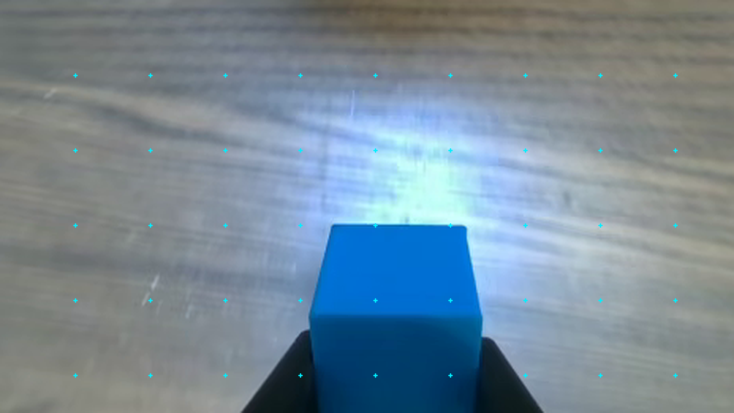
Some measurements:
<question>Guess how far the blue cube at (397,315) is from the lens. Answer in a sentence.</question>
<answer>Along the camera's viewing axis, the blue cube at (397,315) is 7.6 cm out.</answer>
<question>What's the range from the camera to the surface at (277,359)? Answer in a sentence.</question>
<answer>From where the picture was taken, the surface at (277,359) is about 24.6 cm away.</answer>
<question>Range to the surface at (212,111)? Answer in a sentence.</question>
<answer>The surface at (212,111) sits 20.4 cm from the camera.</answer>
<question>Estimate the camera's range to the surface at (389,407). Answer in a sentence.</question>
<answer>The range from the camera to the surface at (389,407) is 8.1 cm.</answer>
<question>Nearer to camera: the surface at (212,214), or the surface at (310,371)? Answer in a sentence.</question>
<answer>Of the surface at (212,214) and the surface at (310,371), the shallower in depth is the surface at (310,371).</answer>
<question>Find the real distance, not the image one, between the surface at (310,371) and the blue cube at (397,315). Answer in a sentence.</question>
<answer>The Euclidean distance from the surface at (310,371) to the blue cube at (397,315) measures 1.6 cm.</answer>
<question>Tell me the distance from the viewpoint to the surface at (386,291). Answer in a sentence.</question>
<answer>The surface at (386,291) appears at a camera distance of 8.1 cm.</answer>
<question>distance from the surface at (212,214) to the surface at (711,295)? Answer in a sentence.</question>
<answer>As the crow flies, the surface at (212,214) to the surface at (711,295) is 21.6 cm.</answer>
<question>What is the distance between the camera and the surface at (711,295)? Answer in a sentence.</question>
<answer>Seen from the camera, the surface at (711,295) lies at a depth of 21.4 cm.</answer>
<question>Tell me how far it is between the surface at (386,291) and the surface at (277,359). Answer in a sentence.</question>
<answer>A straight line from the surface at (386,291) to the surface at (277,359) would be 18.1 cm long.</answer>
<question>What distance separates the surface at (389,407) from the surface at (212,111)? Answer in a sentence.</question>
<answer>Between the surface at (389,407) and the surface at (212,111), the distance is 15.4 cm.</answer>
